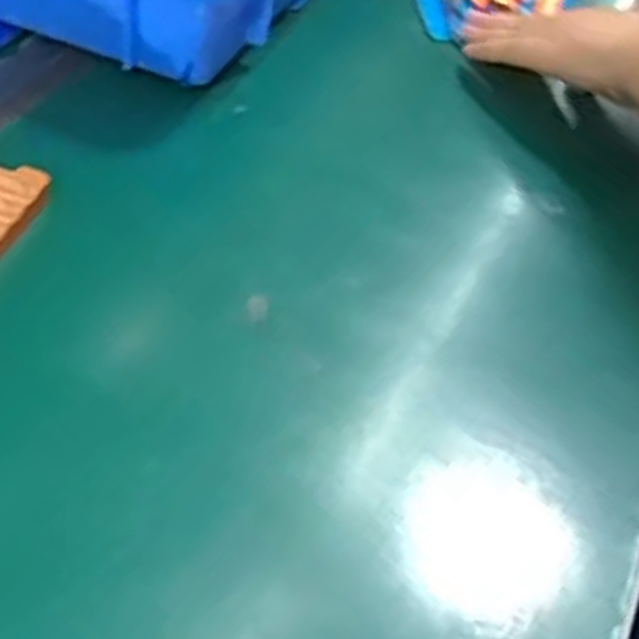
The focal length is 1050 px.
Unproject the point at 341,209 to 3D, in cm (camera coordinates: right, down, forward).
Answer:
(1.1, -5.6, 53.7)

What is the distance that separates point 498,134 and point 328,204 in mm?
134

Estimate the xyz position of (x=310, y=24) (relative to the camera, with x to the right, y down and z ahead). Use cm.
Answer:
(-0.5, -18.9, 66.2)

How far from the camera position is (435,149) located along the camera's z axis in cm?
59.4

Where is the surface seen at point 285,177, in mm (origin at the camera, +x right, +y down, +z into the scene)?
(-17, -74, 547)

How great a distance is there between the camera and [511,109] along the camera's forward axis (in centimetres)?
63.6

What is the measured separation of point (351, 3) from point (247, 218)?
0.26 metres

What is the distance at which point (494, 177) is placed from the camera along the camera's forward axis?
58.4 cm

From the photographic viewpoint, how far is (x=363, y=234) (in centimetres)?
53.3

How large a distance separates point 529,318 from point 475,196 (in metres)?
0.08

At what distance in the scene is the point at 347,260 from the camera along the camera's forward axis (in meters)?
0.52

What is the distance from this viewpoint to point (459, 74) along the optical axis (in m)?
0.64

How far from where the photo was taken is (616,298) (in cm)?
54.9

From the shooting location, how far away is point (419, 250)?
1.759ft

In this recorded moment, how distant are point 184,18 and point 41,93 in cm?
9.0

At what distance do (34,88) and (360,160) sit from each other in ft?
0.61

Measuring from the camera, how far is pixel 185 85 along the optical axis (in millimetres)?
583
